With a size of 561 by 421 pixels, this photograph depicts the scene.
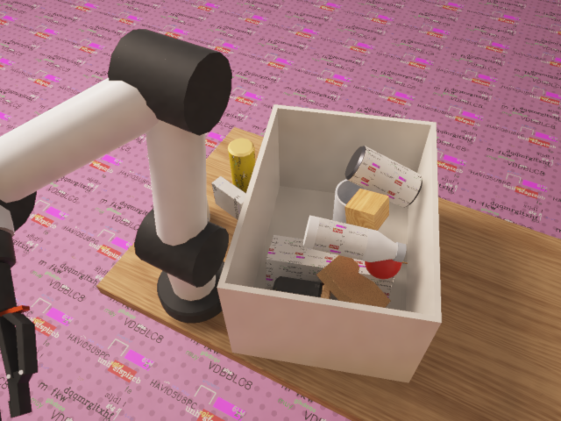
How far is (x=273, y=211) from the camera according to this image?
1016 mm

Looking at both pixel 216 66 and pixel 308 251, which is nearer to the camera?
pixel 216 66

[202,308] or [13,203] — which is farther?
[202,308]

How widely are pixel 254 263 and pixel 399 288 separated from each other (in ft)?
0.904

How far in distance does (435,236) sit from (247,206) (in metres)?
0.286

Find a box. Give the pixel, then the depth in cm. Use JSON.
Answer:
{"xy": [228, 196], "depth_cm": 96.9}

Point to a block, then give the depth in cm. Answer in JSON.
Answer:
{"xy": [367, 210], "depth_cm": 76.7}

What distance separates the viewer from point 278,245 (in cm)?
87.3

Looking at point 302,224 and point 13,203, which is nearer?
point 13,203

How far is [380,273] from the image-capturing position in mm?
777

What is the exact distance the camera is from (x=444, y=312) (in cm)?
86.3

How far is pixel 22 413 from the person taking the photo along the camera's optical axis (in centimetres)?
55.1

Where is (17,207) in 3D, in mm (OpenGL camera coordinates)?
(-351, 4, -643)

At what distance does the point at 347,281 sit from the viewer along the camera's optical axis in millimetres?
796

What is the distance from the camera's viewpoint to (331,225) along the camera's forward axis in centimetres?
73.8

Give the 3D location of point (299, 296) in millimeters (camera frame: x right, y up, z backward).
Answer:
(26, -116, -642)

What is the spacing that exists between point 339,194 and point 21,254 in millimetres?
1704

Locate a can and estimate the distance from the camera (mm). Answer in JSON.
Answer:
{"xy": [241, 162], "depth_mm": 956}

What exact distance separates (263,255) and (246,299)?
28.4cm

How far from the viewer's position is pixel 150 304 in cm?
88.5
